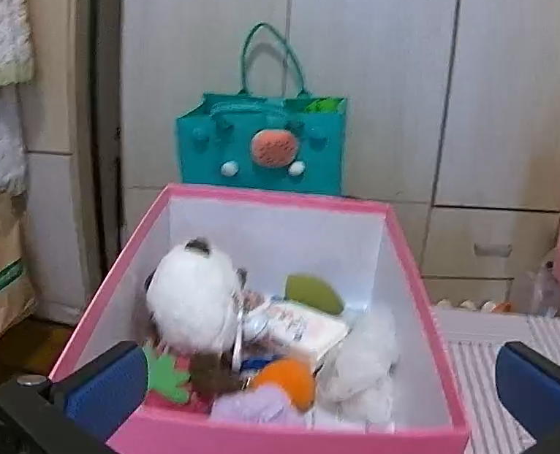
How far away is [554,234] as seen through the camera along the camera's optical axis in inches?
49.07

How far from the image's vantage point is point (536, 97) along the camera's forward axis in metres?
1.113

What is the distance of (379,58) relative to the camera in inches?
43.04

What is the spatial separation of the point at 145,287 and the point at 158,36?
2.655 ft

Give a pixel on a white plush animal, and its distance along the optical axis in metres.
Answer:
[196, 298], 0.377 metres

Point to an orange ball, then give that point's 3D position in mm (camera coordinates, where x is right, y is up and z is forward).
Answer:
(291, 380), at (7, -107, 370)

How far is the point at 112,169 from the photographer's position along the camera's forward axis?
4.238 ft

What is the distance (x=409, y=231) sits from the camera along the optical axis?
4.104ft

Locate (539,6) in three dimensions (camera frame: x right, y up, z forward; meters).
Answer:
(0.564, 0.487, 1.029)

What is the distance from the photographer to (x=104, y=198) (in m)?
1.304

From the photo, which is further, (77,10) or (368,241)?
(77,10)

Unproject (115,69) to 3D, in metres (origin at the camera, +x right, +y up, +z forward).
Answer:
(-0.393, 0.369, 1.214)

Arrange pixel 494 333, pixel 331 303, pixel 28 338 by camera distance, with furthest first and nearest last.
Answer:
pixel 28 338 > pixel 494 333 > pixel 331 303

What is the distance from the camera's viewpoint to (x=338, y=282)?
516 mm

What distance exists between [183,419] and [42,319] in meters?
1.427

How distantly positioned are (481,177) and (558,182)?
20.8 cm

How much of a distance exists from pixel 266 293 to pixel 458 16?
82.8 centimetres

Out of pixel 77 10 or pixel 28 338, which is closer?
pixel 77 10

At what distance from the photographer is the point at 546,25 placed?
1.046m

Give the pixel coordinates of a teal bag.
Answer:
(262, 149)
